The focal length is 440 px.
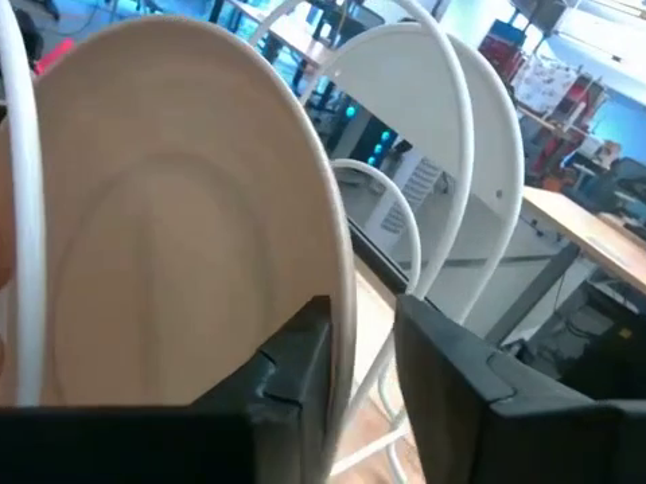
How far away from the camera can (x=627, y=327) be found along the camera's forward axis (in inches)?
71.58

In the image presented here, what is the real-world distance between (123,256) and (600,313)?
2.163 m

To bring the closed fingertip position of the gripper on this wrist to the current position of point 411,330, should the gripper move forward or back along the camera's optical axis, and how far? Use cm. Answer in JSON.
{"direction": "back", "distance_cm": 2.0}

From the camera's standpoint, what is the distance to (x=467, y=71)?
0.221 metres

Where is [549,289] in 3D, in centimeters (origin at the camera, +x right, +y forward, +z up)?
(100.8, 191.3, -21.2)

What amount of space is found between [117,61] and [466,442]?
0.169 m

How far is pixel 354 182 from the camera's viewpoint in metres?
3.279

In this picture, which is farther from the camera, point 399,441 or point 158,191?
point 399,441

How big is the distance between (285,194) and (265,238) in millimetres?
19

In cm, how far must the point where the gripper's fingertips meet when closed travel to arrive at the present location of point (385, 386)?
25.9

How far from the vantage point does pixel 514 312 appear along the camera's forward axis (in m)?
2.000

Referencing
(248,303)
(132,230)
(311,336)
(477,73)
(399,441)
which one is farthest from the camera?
(399,441)

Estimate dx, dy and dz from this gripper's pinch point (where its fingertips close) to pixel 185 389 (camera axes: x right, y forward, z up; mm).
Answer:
(-62, 48, -35)

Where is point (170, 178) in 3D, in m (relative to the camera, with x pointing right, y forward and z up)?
(-0.058, 0.168, 0.024)

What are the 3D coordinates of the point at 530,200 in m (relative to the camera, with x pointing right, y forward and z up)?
(0.797, 1.650, 0.157)

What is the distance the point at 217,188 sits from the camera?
0.160 meters

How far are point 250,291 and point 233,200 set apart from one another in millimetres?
33

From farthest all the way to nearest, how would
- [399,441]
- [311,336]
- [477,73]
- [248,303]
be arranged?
1. [399,441]
2. [477,73]
3. [248,303]
4. [311,336]

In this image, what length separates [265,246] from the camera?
14.8cm

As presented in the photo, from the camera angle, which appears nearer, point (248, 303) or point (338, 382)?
point (338, 382)

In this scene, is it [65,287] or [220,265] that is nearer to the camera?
[220,265]

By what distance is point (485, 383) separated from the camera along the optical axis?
0.207ft

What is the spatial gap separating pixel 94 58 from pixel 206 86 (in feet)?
0.156

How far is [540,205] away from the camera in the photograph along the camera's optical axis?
5.518 ft

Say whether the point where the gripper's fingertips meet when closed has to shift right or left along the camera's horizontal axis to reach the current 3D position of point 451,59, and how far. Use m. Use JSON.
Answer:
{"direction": "right", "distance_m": 0.037}

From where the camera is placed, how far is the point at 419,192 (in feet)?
6.008

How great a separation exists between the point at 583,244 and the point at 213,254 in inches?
64.70
